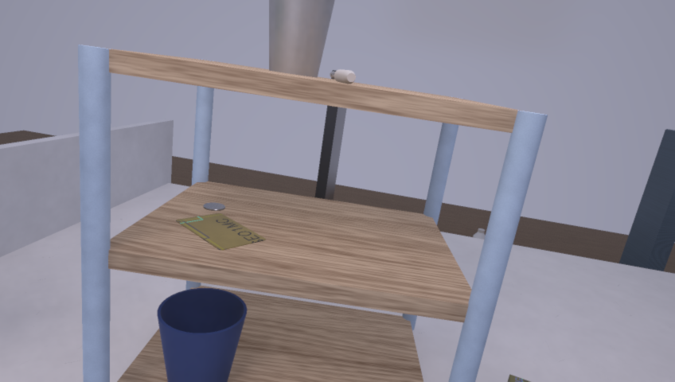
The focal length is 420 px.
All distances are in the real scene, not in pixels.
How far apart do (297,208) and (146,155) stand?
65.5 cm

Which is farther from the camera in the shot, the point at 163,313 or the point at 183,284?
the point at 183,284

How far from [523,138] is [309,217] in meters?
0.274

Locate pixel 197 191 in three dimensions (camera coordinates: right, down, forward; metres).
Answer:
(-0.182, 0.001, 0.550)

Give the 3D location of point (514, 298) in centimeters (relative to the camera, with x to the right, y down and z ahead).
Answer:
(33.1, 20.0, 79.4)

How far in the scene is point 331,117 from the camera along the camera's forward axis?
2.461 meters

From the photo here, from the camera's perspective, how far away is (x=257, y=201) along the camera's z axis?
545 millimetres

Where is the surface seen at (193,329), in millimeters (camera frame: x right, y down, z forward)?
(-160, 155, 474)

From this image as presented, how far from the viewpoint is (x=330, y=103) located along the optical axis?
12.63 inches

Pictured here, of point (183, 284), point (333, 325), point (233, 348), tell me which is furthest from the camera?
point (183, 284)

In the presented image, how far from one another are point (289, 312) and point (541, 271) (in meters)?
0.617

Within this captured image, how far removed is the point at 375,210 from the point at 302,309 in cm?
18.3

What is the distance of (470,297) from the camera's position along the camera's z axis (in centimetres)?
35.9

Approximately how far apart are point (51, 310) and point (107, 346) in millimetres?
246

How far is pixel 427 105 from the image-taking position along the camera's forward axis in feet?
1.044

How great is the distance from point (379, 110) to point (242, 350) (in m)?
0.350

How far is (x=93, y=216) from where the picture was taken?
0.342 m

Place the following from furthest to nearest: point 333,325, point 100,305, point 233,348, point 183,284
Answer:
point 183,284 → point 333,325 → point 233,348 → point 100,305

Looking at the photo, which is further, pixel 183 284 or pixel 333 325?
pixel 183 284

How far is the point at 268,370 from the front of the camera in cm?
48.6

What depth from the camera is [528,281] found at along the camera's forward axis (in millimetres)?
879

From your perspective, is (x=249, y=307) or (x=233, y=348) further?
(x=249, y=307)

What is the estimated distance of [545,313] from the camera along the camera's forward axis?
29.70 inches
